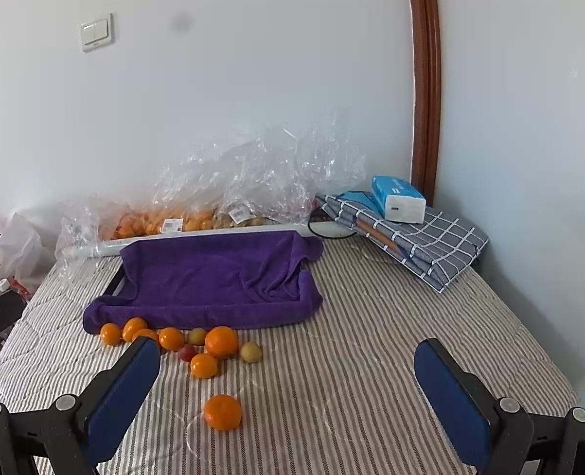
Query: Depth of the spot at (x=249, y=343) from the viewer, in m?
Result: 0.351 m, roughly.
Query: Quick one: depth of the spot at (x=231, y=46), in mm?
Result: It's roughly 575 mm from the lens.
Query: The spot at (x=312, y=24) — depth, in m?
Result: I'd estimate 0.577 m.
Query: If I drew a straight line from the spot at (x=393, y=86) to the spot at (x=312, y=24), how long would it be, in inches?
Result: Around 10.1 in.
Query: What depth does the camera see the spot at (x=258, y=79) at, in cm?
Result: Roughly 62.2 cm.
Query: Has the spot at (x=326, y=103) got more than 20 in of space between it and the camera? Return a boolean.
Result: true
